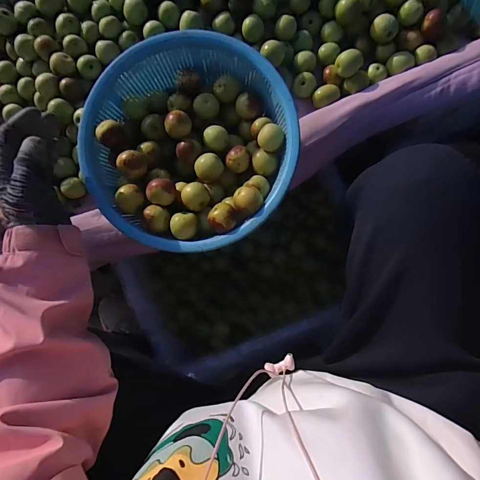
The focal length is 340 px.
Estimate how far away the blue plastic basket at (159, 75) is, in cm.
43.7
